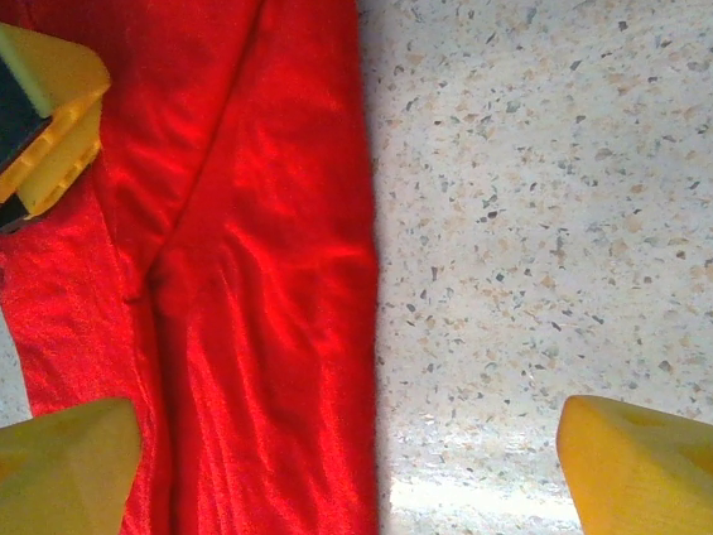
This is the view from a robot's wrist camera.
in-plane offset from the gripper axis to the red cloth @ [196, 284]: left by 0.061 metres, then down by 0.034 metres
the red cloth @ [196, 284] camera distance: 0.203 metres
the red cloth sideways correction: left by 0.061 metres
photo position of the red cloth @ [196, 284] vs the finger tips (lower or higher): higher
